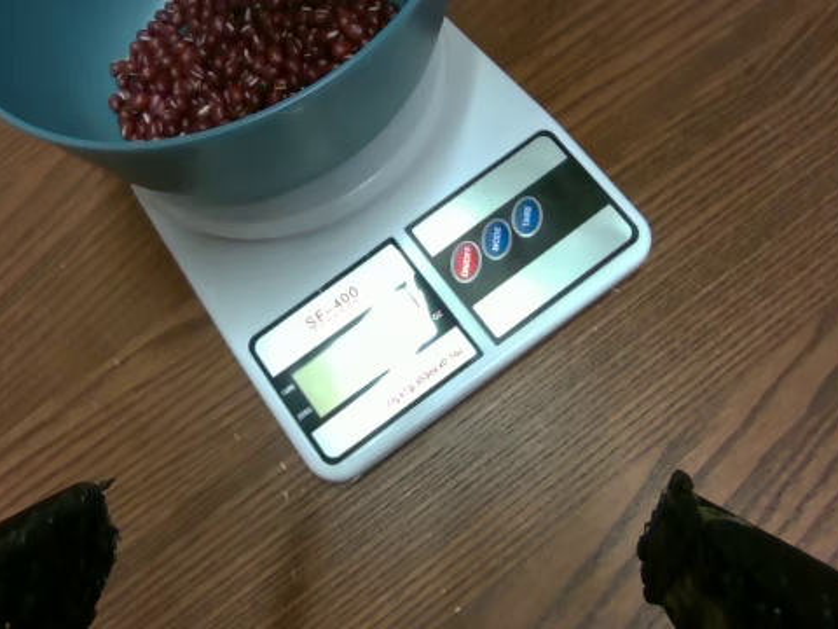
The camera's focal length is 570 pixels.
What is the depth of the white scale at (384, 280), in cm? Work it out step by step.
Physical size ≈ 15.0 cm
Edge pixels: (229, 344), (557, 125)
Size in the image = √((557 − 229)² + (344 − 125)²) = 394 px
Depth = focal length × physical size / size in the image = 570 × 15.0 / 394 = 21.7 cm
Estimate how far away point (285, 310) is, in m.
0.21
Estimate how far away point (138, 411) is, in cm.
23.0
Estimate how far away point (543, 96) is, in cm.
24.7
